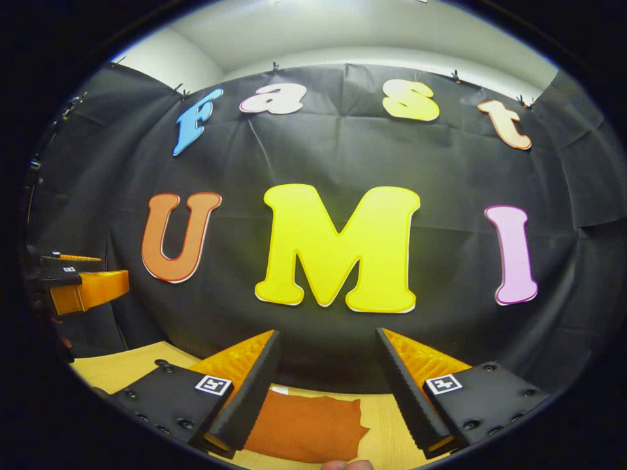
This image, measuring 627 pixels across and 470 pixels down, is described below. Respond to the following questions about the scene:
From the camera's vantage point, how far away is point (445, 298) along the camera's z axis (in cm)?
38.2

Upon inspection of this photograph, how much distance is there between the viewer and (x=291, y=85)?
622 millimetres

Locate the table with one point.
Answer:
(381,417)

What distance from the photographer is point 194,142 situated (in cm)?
62.1

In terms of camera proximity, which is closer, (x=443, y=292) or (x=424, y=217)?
(x=443, y=292)

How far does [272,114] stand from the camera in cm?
58.0

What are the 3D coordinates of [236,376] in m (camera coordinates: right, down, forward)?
(-0.045, 0.087, 0.084)

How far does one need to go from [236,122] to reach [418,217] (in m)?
0.678

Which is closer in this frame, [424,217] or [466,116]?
[424,217]

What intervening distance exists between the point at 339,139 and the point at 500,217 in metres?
0.531

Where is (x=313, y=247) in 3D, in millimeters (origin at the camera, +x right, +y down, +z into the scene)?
(-1, 31, 452)

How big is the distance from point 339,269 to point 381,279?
3.64 inches

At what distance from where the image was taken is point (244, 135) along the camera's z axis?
575 millimetres

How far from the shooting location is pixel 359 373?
39.1cm

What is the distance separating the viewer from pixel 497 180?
0.433m

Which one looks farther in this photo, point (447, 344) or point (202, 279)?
point (202, 279)

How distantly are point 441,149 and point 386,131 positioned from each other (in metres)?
0.180

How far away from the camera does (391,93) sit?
0.572m
